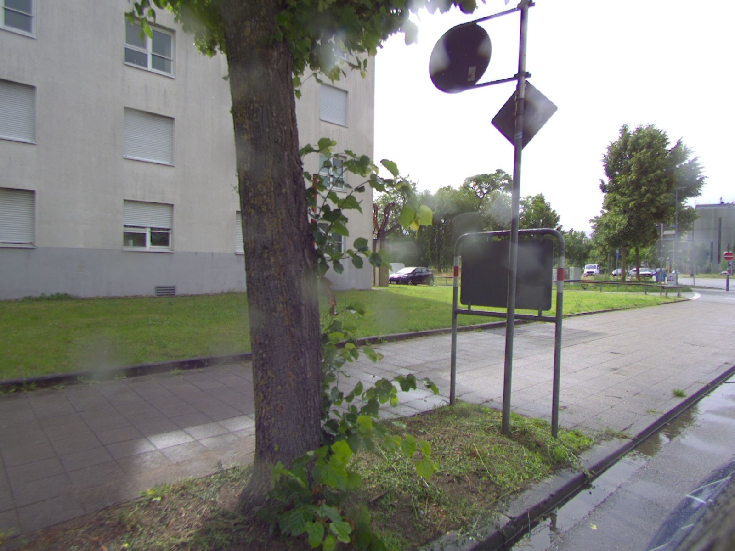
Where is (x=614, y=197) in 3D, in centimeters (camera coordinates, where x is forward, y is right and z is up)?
(3728, 1933, 592)

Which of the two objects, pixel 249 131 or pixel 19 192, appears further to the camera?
pixel 19 192

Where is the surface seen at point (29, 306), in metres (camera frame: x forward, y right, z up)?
(9.63, -7.53, -0.68)

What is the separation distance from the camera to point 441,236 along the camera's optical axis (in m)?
53.2

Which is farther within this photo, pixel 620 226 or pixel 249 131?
pixel 620 226

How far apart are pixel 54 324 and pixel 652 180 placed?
36.7 meters

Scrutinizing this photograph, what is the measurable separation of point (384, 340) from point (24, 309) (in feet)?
24.7

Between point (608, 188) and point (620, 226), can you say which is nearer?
point (620, 226)

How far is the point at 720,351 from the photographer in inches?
339

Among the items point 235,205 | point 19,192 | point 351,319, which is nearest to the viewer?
point 351,319

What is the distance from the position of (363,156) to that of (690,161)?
37302 millimetres

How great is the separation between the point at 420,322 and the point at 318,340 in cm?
296

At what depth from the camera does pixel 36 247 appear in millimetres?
11598

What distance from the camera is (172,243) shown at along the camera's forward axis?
1428 cm

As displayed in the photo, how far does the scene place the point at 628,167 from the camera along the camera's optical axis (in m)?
34.9

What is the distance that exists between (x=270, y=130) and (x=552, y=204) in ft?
223

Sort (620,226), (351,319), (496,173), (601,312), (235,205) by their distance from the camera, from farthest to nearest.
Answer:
(496,173) → (620,226) → (235,205) → (601,312) → (351,319)

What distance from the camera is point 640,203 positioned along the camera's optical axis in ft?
111

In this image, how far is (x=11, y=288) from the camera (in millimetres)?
11263

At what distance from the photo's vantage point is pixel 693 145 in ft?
111

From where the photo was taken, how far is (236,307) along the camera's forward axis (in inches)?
439

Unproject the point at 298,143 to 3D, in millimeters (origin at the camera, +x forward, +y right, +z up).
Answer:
(2464, -379, 693)

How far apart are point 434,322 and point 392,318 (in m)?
1.13
